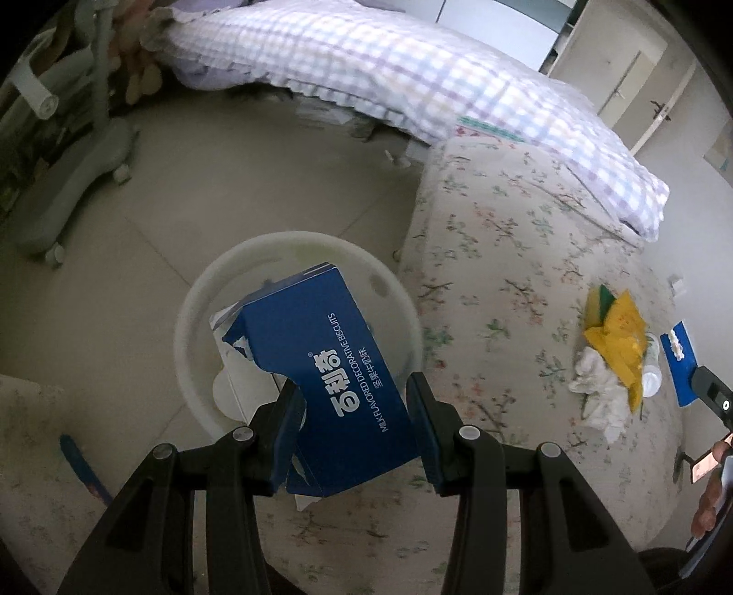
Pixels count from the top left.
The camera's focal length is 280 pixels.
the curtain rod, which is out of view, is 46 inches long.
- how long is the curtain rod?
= 46 inches
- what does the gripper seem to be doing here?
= it seems to be dropping an empty package into the trash.
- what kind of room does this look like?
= it looks like a lived-in bedroom with a tiled floor.
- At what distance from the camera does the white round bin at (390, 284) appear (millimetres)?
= 220
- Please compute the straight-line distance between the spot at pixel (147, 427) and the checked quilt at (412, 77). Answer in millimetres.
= 772
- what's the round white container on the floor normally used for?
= holding trash
